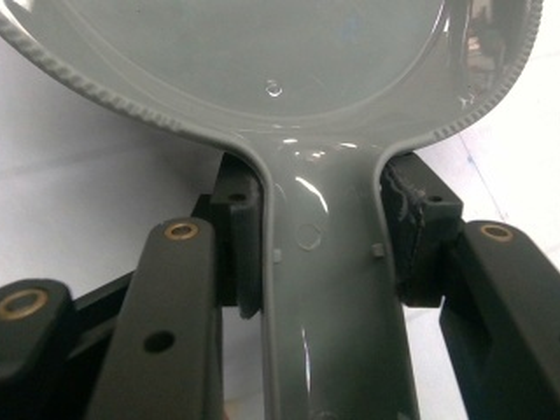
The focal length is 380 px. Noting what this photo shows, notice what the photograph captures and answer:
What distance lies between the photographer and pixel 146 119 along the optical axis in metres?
0.085

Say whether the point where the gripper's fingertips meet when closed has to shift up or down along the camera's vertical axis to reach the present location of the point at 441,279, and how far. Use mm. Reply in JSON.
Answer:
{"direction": "down", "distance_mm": 20}

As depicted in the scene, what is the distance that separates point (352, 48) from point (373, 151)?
1.77 inches

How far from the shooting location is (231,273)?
0.086 meters

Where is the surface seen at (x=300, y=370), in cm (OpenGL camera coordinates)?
(0.4, -3.4, -8.1)

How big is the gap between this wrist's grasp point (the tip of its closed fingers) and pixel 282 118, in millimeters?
26

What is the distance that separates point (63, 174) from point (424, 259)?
4.54 inches

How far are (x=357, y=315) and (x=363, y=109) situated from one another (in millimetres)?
66

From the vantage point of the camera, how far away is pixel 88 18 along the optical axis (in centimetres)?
10.3

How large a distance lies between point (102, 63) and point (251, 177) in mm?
48

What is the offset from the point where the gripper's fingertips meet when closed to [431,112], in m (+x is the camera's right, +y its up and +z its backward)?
(0.036, 0.024, -0.003)

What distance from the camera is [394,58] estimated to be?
0.421 feet

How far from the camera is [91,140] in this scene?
0.133 metres

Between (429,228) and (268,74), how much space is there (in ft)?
0.223

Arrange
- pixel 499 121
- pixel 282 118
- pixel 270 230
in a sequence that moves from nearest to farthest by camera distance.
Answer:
pixel 270 230
pixel 282 118
pixel 499 121

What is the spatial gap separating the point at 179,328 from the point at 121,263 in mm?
76

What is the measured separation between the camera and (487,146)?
17.2 cm

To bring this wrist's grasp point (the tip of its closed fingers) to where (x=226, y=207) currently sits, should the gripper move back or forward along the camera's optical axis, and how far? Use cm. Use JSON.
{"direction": "back", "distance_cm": 2.7}

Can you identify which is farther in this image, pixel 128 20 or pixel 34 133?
pixel 34 133

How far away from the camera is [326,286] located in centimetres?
8.8

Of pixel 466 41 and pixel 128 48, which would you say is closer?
pixel 128 48

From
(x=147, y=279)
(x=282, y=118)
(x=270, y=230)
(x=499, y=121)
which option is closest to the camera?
(x=147, y=279)

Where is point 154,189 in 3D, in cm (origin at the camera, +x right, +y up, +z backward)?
(-4.3, 0.7, -13.3)

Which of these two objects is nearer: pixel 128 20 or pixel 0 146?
pixel 128 20

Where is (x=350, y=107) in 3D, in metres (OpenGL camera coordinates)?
(0.023, 0.033, -0.121)

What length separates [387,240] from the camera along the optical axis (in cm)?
9.1

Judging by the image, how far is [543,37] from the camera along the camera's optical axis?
0.203 metres
